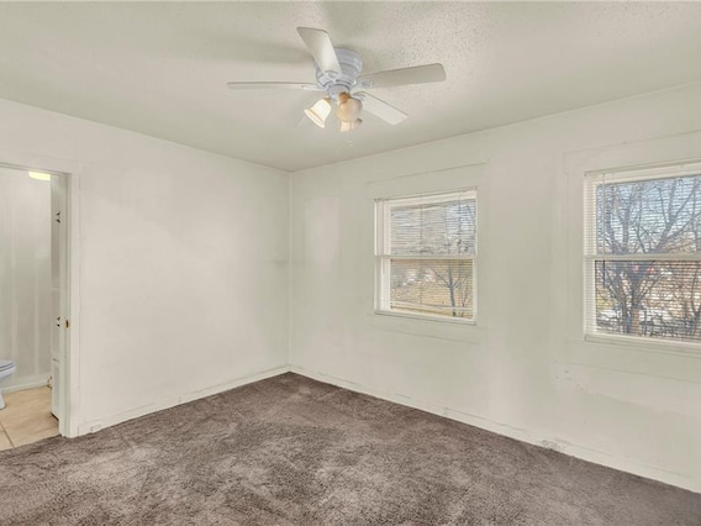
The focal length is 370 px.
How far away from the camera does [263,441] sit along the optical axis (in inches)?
113

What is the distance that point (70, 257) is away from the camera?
115 inches

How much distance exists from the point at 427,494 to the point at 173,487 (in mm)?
1553

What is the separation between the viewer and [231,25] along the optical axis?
172 centimetres

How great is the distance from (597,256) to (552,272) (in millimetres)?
309

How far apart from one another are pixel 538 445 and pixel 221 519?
226cm

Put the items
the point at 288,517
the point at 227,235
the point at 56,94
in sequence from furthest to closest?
the point at 227,235, the point at 56,94, the point at 288,517

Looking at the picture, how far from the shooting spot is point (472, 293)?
326 centimetres

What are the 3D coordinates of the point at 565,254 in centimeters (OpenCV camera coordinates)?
(158, -6, 272)

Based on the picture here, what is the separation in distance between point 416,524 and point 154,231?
308 centimetres

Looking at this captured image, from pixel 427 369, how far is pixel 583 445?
128cm

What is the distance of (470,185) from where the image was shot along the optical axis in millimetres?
3192

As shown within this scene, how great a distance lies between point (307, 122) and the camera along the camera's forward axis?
2.75m

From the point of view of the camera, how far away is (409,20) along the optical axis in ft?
5.51

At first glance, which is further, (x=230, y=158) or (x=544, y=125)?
(x=230, y=158)

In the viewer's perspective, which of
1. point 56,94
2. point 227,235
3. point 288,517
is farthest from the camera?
point 227,235

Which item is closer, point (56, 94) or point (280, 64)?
point (280, 64)

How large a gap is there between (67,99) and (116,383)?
223 cm

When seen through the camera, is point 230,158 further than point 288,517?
Yes

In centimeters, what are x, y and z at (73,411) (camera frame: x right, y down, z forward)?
(-216, 116, 292)

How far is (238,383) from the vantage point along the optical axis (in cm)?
413

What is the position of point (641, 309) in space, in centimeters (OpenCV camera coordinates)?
(196, 31, 249)

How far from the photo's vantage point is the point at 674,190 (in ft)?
7.82
